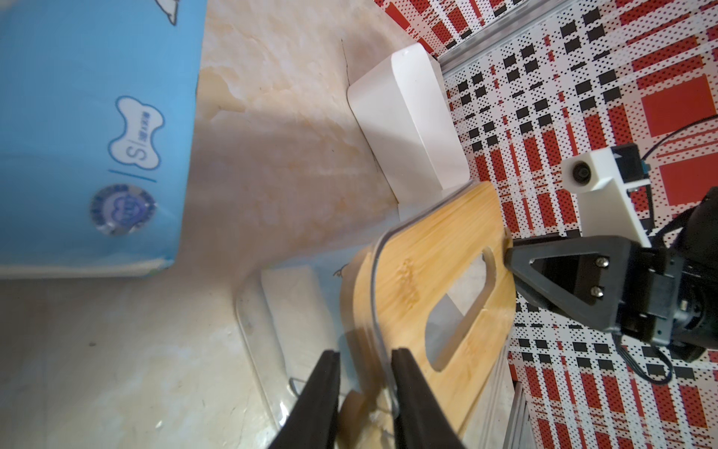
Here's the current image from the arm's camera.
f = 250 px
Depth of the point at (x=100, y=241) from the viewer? Approximately 0.072 m.
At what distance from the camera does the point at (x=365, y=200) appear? That's 0.268 m.
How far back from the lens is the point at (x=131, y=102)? 0.083 m, roughly.
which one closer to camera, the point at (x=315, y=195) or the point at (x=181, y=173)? The point at (x=181, y=173) is closer to the camera.
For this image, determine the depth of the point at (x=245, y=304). About 0.154 m.
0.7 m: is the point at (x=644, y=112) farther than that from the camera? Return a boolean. false
